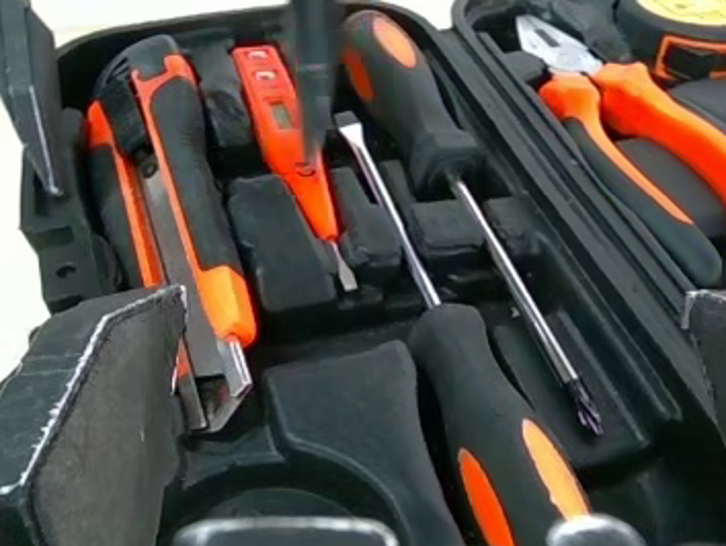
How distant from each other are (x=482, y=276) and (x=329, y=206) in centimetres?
4.8

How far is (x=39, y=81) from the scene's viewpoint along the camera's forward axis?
0.737 ft

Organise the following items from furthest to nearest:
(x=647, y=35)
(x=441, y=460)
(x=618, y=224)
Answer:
1. (x=647, y=35)
2. (x=618, y=224)
3. (x=441, y=460)

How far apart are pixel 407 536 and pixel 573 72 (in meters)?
0.191

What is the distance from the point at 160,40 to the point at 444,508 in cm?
19.1

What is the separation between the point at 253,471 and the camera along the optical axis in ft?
0.574

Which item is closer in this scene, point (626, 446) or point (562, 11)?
point (626, 446)

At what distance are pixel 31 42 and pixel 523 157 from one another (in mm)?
142

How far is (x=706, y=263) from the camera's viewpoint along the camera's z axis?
0.704 feet

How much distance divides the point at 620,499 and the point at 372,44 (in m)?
0.173

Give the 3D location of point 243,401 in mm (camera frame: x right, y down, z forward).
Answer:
(-27, 30, 189)

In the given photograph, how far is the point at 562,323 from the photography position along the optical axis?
212 millimetres

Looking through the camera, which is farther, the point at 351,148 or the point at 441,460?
the point at 351,148

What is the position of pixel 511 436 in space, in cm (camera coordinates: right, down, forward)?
(3.2, 3.5, 17.3)

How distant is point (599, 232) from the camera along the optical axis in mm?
221

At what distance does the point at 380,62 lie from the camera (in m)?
0.275

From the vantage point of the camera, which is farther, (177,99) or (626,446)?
(177,99)

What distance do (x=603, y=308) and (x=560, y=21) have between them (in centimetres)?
15.5

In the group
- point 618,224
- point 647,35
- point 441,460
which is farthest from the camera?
point 647,35

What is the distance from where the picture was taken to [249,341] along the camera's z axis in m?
0.196

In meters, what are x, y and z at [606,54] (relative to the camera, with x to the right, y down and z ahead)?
(0.090, -0.081, 0.299)

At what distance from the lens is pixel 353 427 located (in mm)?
176

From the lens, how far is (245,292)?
0.671ft
